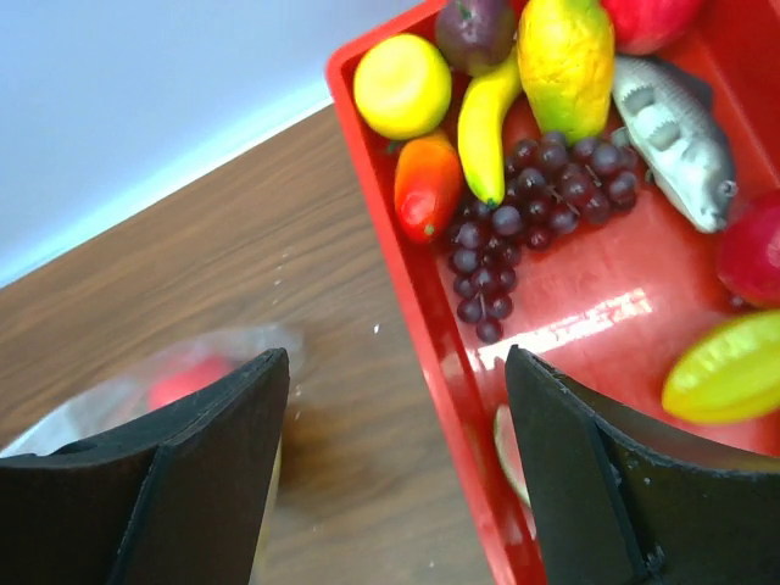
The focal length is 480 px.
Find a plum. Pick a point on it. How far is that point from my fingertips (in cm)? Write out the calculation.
Where the fingertips would meet: at (395, 357), depth ~ 14.9 cm
Plum: at (475, 29), depth ~ 31.6 cm
Forward = object depth - fingertip depth = 31.6 - 14.9 = 16.7 cm
Right of the fingertips ~ 5.2 cm
Down from the fingertips ~ -19.7 cm
Straight-line distance = sqrt(forward**2 + right**2 + down**2) = sqrt(16.7**2 + 5.2**2 + (-19.7)**2) = 26.3 cm
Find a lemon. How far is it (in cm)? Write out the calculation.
Position in the image: (402, 88)
Edge pixels: (380, 43), (425, 133)
Span in the image = sqrt((425 - 380)**2 + (133 - 43)**2) = 101 px
True span ~ 7.2 cm
Distance from the camera = focal length * true span / span in the image = 480 * 7.2 / 101 = 34.2 cm
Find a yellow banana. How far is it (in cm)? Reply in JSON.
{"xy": [491, 92], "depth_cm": 35.5}
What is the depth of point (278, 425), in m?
0.14
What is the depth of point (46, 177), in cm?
45.9
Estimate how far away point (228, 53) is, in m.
0.40
